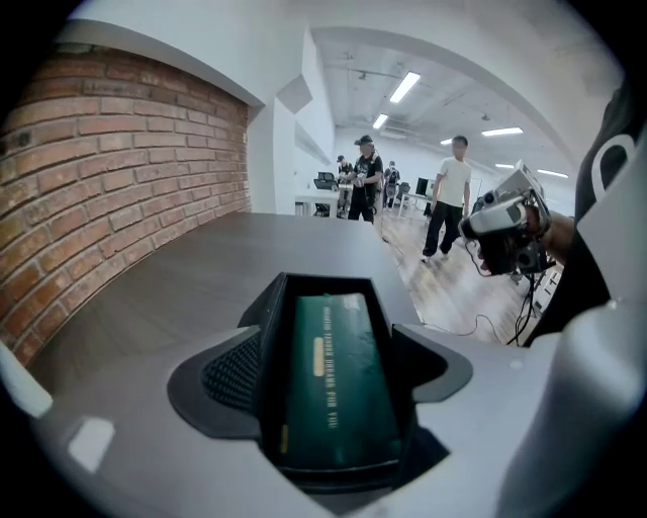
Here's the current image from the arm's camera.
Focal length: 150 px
What's the depth of the point at (311, 199) in this frame? 151.5 cm.
Find the rectangular black container. Give the pixel, then the depth in cm. If something is missing from the image, reply "missing". (271, 317), 14.0 cm
Quick one: depth of the point at (289, 276)? 19.2 cm.
